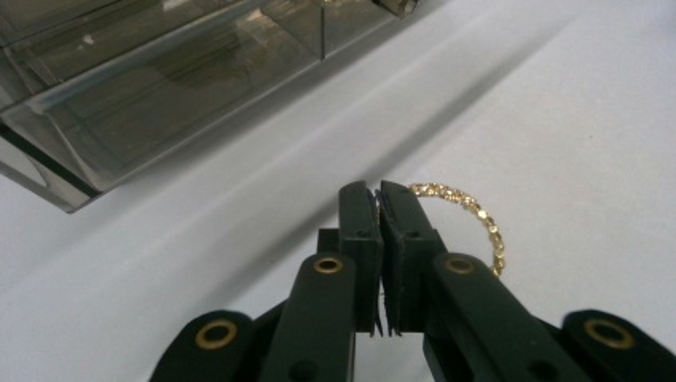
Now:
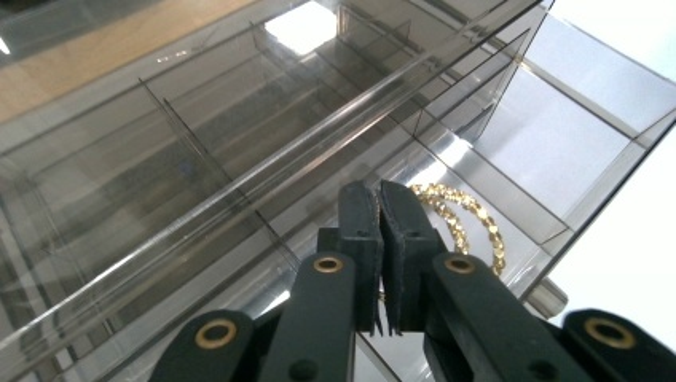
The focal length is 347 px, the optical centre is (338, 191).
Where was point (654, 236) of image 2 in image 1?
[598, 62]
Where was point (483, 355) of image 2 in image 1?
on the gripper
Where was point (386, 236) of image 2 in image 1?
on the gripper
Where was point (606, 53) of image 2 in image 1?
out of view
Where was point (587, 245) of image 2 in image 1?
[534, 69]
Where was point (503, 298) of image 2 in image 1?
on the gripper
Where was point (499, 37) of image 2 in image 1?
out of view
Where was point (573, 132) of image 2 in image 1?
out of view
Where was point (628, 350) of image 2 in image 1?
on the gripper
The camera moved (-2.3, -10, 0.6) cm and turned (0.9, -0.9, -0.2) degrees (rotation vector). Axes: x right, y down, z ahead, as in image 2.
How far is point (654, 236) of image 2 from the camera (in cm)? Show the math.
Same point in image 1: (598, 62)
Lens distortion: small
Without the rotation = (598, 62) rotated by (-0.9, 0.9, 0.2) degrees = (606, 68)
Parallax in y = 68 − 236 = -168 px
Pixels from centre = 68 − 191 = -123 px
Depth = (focal length × move down − pixels from centre × move ahead) ÷ parallax = (347 × (-10) − (-123) × 0.6) ÷ (-168) = (-3470 − (-73.8)) ÷ (-168) = -3396.2 ÷ (-168) = 20.2 cm
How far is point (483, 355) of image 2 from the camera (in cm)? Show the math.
Same point in image 1: it moves with the camera, so can't triangulate
Estimated depth ≈ 5.0 cm
